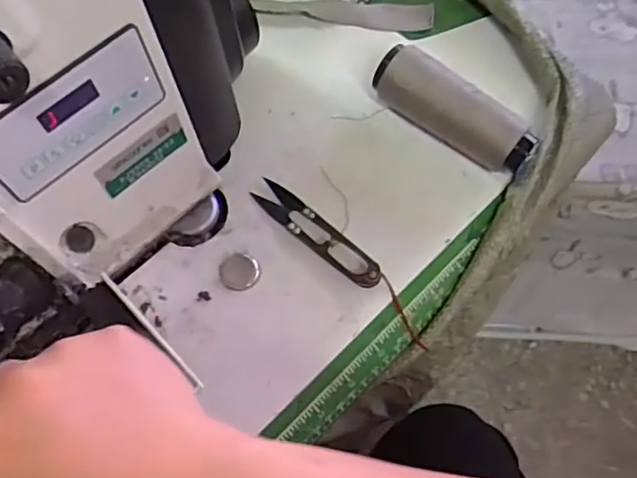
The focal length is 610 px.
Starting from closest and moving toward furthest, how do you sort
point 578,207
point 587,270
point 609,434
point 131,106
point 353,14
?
point 131,106 < point 353,14 < point 578,207 < point 587,270 < point 609,434

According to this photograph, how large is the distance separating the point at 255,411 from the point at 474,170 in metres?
0.208

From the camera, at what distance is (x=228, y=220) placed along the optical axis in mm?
399

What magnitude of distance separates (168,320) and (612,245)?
69.4 centimetres

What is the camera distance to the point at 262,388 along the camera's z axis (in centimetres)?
34.9

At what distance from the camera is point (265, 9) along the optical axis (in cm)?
45.8

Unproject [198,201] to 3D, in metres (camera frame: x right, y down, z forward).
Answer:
(-0.078, -0.024, 0.399)

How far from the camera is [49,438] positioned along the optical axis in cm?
21.8

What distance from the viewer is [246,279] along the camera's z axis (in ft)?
1.249

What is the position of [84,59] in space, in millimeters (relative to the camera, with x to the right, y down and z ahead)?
(-104, -79, 271)

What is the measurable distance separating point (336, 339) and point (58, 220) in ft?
0.566

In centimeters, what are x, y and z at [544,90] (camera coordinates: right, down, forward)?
(15.4, -10.1, 41.6)

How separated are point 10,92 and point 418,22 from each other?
0.326 metres

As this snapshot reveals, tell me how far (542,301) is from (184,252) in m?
0.809

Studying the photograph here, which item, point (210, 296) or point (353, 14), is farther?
point (353, 14)

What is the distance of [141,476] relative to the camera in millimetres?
222

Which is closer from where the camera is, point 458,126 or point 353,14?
point 458,126

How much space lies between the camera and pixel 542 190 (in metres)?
0.404

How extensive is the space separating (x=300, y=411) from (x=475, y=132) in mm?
202

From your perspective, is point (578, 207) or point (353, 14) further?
point (578, 207)

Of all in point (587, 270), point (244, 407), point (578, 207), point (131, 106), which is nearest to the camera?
point (131, 106)

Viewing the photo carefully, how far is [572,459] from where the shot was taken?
1079 mm

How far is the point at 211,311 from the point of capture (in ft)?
1.221
